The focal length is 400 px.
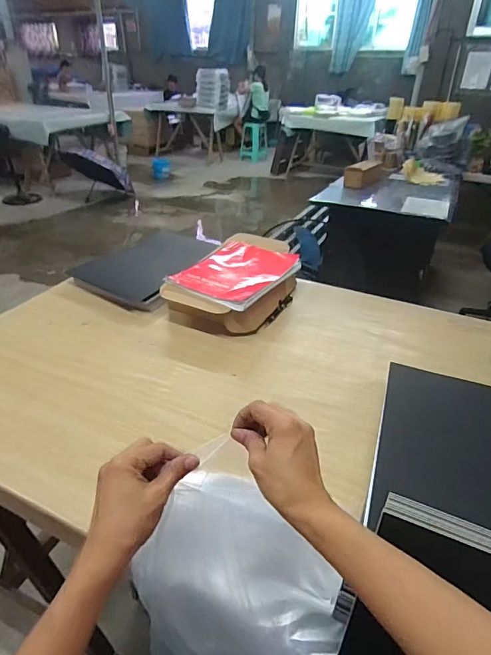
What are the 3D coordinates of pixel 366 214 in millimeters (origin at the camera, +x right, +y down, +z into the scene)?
(762, -712, 2555)

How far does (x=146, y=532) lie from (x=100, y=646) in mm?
1160

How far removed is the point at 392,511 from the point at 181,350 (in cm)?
57.7

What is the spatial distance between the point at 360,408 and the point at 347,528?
446 millimetres

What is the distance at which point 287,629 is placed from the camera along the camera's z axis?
427 millimetres

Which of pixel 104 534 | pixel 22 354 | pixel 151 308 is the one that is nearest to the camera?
pixel 104 534

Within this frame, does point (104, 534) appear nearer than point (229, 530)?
Yes

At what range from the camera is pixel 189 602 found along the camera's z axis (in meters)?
0.438

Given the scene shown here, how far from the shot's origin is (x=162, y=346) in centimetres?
86.0

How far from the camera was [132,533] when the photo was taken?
1.131ft

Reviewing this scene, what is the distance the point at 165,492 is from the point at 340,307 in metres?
0.760

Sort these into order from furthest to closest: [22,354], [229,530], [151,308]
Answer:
1. [151,308]
2. [22,354]
3. [229,530]

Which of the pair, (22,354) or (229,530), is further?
(22,354)

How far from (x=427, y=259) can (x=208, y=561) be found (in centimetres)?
249.3

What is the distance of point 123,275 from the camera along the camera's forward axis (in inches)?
51.02

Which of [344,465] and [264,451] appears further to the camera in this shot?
[344,465]

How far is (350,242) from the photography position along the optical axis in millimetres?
2639

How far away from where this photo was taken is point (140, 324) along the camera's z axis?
948mm

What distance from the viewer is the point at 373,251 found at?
2579 mm

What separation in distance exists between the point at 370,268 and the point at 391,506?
2436 mm

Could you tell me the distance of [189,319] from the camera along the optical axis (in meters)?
0.940

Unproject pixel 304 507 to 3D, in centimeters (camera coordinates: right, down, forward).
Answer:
(4.8, 14.7, 33.1)

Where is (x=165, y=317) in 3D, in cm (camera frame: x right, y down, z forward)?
(-20.0, -2.4, 101.0)
